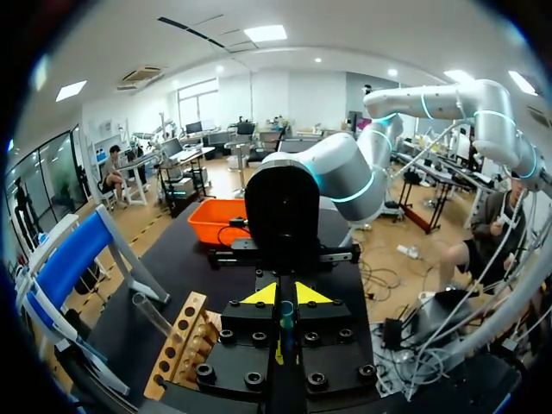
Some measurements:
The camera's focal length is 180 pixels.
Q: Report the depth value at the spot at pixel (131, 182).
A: Roughly 279.1 cm
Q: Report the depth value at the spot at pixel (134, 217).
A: Roughly 210.5 cm
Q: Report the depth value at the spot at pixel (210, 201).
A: Roughly 61.8 cm
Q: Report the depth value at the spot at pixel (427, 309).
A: Roughly 68.3 cm
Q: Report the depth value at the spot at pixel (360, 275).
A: Roughly 44.4 cm
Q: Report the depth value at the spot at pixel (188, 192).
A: Roughly 241.9 cm
